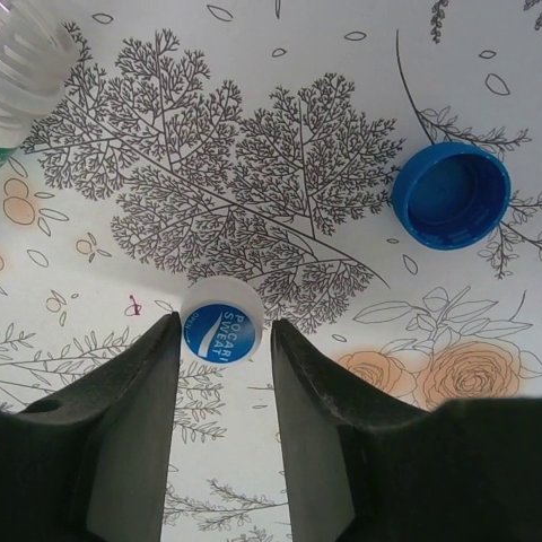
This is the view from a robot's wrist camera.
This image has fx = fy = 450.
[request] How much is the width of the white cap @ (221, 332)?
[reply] The real width of the white cap @ (221, 332) is roughly 2.5 centimeters.
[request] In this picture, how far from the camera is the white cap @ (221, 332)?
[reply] The estimated depth of the white cap @ (221, 332) from the camera is 14.1 centimeters.
